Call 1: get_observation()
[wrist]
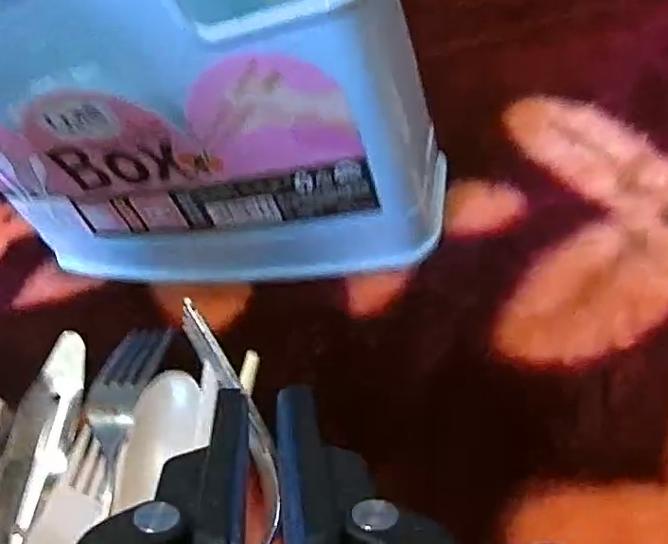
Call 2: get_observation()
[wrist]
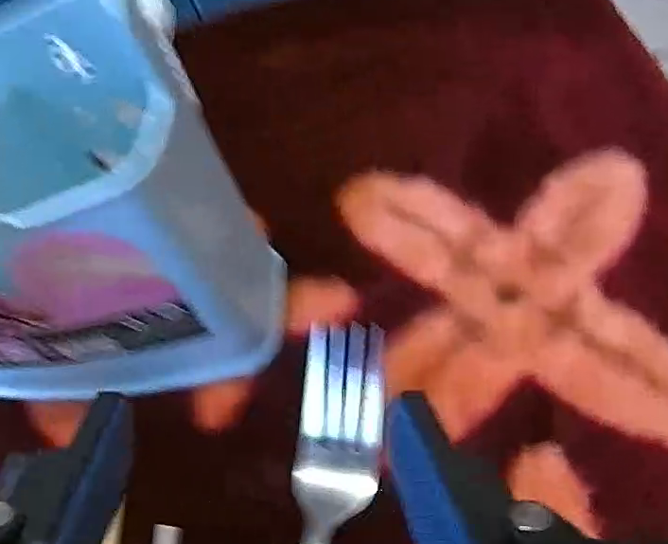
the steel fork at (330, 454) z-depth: 181mm
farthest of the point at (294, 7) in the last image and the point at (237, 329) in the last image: the point at (294, 7) in the last image
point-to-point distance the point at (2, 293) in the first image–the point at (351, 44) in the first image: 228mm
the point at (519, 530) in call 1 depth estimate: 136mm
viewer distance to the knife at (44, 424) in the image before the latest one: 193mm
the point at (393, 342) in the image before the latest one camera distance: 189mm
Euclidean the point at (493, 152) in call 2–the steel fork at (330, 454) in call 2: 153mm
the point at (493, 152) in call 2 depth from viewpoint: 255mm
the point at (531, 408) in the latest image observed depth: 183mm
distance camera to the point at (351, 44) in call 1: 146mm
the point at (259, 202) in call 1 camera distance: 195mm
